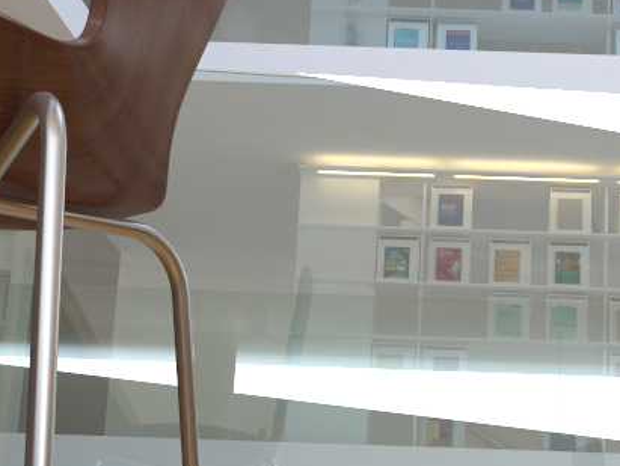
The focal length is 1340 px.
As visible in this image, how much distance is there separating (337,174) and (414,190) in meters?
0.10

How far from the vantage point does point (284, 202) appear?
1661 mm

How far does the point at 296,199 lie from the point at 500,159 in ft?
0.85

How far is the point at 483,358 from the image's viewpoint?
63.0 inches

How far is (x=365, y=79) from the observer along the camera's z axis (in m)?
1.70

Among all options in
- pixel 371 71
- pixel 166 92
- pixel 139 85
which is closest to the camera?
pixel 139 85

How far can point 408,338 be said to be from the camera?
5.28 feet

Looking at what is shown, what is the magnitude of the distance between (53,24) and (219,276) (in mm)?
5206

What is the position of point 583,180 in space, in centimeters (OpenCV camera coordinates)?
(34, -7, 166)

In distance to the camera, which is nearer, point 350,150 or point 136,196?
point 136,196

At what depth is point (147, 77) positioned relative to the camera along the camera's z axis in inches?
33.2

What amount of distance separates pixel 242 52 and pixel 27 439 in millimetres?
6545

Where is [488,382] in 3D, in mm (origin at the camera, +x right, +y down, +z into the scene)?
(213, 179, 1592)

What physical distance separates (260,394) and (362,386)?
122mm

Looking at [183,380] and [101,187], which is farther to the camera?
[183,380]

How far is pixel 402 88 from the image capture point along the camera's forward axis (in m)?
1.70

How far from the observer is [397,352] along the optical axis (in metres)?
1.61

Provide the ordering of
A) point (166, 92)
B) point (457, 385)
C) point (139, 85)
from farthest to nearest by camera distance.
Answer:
1. point (457, 385)
2. point (166, 92)
3. point (139, 85)

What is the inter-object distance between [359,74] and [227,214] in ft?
17.6

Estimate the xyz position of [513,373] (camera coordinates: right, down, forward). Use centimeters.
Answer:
(24, 17, 159)

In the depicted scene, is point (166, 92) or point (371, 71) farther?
point (371, 71)

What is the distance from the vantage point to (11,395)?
1604 millimetres

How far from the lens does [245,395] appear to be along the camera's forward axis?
160 cm
